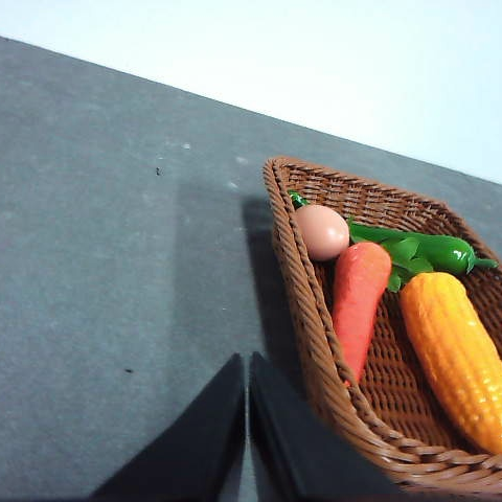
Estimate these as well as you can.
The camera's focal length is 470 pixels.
In the approach direction, what's the distance between the fingertips and the green pepper at (421,251)? -> 262mm
Where is the orange-yellow corn at (461,364) left-right relative to the gripper fingers, and how far? -> 124mm to the right
Is the orange-yellow corn at (461,364) beyond where the jaws end up after a 300mm advance along their pointing direction? Reply YES or NO. -> NO
hmm, the brown wicker basket at (313,345)... left of my hand or right? -> Right
Sideways distance, fingertips to the green pepper at (421,251)? -> 142mm to the right
How far would my fingertips travel in a straight line to get to the red-orange carrot-like vegetable at (361,303)? -> 200mm
